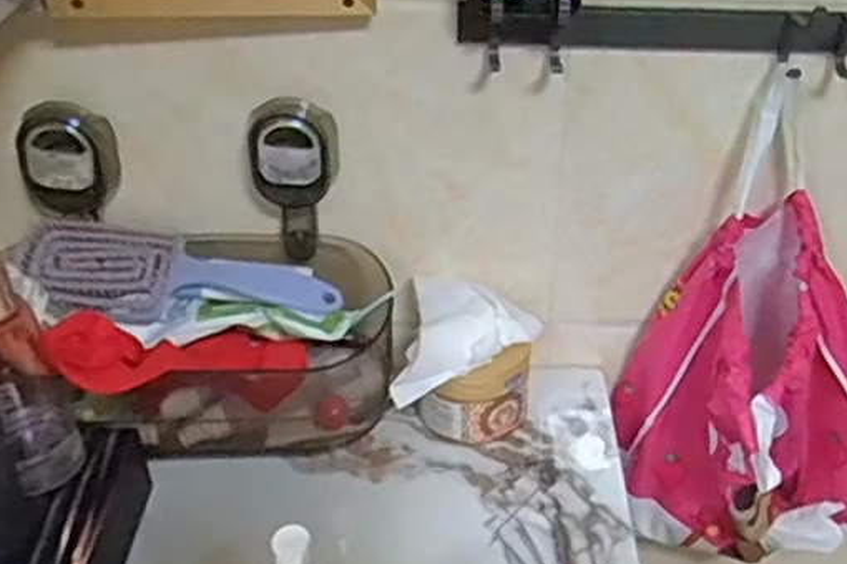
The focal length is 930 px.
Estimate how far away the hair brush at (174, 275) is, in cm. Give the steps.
Edge pixels: (17, 256), (341, 308)
Real span across the line of sight ~ 25.3 cm
Span in pixels = sqrt((341 - 17)**2 + (308 - 256)**2) = 328 px
Distance from the camera = focal length * real span / span in pixels = 930 * 25.3 / 328 = 71.7 cm
